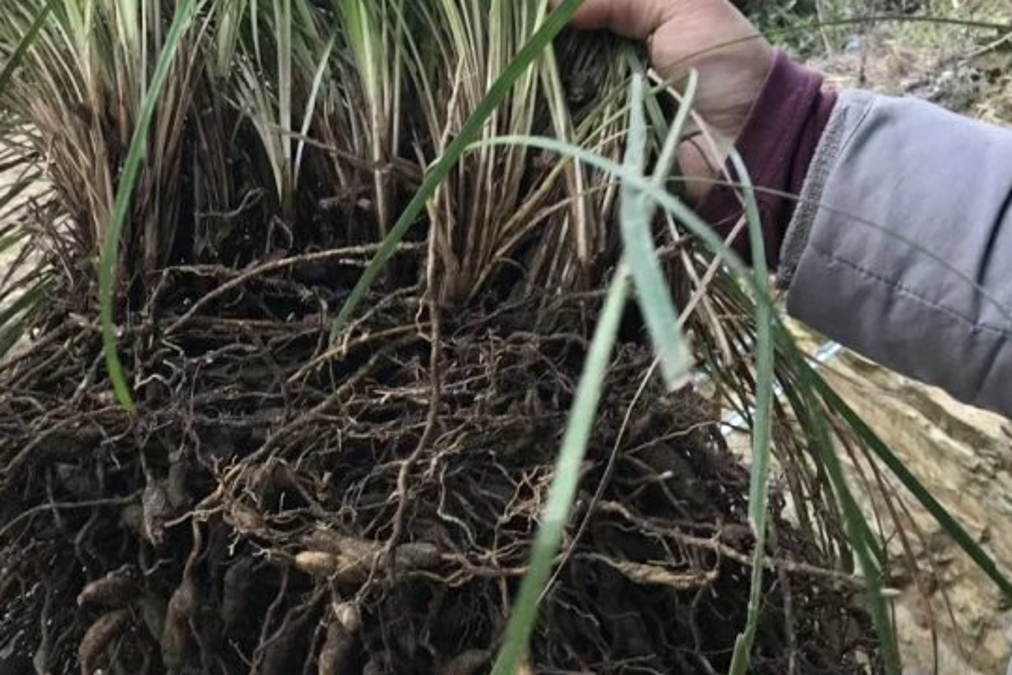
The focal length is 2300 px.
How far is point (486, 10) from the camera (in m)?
0.983
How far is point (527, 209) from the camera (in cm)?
95.1
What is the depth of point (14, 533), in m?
0.963
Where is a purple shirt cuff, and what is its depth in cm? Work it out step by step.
Pixel: (773, 156)
Edge pixels: (741, 252), (803, 70)
Apparent span = sqrt((803 - 741)^2 + (252 - 70)^2) = 192 px
True span: about 8.5 cm
Distance = focal length * true span / apparent span = 2300 * 8.5 / 192 = 101.8 cm
